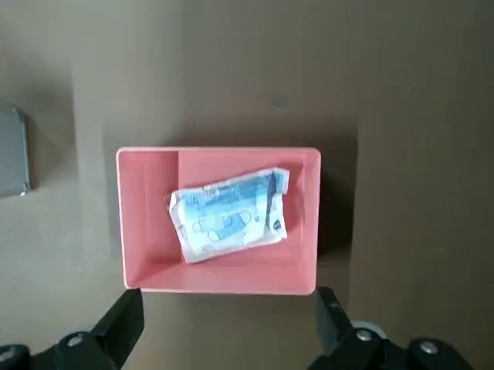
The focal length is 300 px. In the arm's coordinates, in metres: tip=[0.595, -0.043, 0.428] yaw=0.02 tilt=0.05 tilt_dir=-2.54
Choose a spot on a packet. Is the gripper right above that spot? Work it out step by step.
Packet: pixel (228, 215)
Where the gripper would land: (252, 185)
Gap right in the image: about -0.045 m
Gap up in the image: about -0.055 m
Image right, in the arm's axes = (cos(yaw), sin(yaw)) = (cos(0.02), sin(0.02)) = (1.000, 0.020)
Image up, in the arm's axes = (-sin(yaw), cos(yaw)) = (-0.020, 1.000)
Move = gap right * image right + gap up * image up = -0.045 * (1.000, 0.020) + (-0.055) * (-0.020, 1.000) = (-0.044, -0.056) m
New position = tip + move = (0.595, -0.043) + (-0.044, -0.056) = (0.551, -0.099) m
Distance to move = sqrt((-0.044)^2 + (-0.056)^2) = 0.071 m
Lined up (within 0.02 m)? 0.071 >= 0.02, so no
